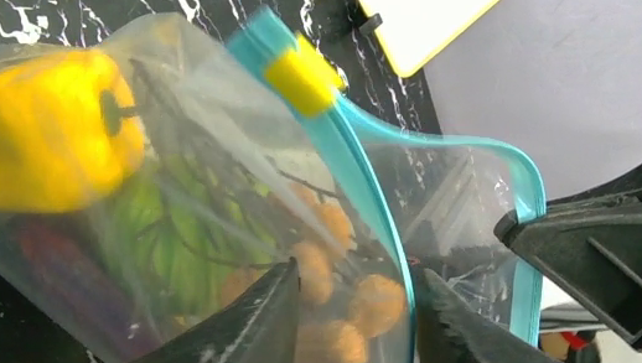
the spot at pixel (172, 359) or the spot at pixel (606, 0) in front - The spot at pixel (172, 359)
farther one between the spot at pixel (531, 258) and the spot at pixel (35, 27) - The spot at pixel (35, 27)
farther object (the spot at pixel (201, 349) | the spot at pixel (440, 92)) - The spot at pixel (440, 92)
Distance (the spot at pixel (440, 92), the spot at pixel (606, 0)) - 0.25 m
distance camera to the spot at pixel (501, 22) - 0.73 m
